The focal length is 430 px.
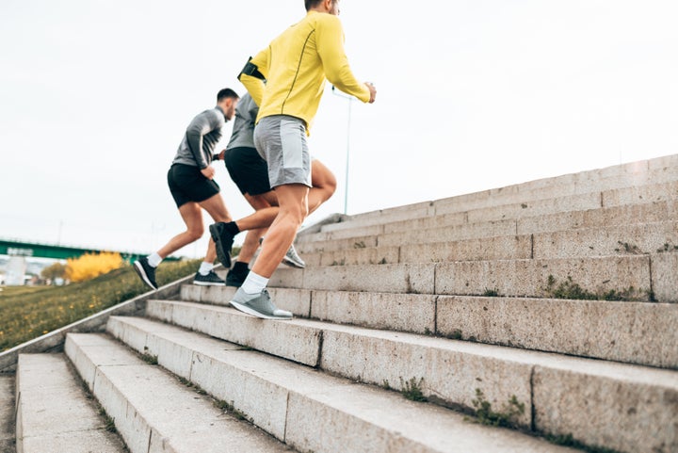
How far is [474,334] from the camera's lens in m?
2.20

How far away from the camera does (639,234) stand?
2.49 m

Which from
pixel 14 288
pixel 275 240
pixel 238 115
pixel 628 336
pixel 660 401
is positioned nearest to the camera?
pixel 660 401

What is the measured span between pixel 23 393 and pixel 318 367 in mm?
2607

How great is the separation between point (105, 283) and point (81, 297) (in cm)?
253

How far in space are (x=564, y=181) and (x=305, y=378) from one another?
4284 millimetres

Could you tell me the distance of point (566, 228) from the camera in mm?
3371

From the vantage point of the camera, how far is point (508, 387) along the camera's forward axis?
1607mm

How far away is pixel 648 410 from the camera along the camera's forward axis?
1251 mm

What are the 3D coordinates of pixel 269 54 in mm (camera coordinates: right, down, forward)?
(-557, -1387, 3471)

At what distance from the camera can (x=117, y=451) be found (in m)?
2.41

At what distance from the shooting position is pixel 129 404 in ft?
8.19

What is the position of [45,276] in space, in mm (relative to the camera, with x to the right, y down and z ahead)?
(-50412, 8577, 74125)

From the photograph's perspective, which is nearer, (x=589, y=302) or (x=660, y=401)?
(x=660, y=401)

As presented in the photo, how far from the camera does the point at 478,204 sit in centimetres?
577

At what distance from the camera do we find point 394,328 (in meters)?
2.64

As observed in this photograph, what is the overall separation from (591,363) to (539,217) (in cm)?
217

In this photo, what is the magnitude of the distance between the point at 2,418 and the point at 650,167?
647 cm

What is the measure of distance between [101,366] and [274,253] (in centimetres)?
181

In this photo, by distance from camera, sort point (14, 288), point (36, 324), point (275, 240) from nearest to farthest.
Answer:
1. point (275, 240)
2. point (36, 324)
3. point (14, 288)

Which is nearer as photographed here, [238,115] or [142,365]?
[142,365]

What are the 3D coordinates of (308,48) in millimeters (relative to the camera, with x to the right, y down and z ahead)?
(-218, -1269, 3076)

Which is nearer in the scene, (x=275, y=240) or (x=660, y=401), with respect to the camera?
(x=660, y=401)
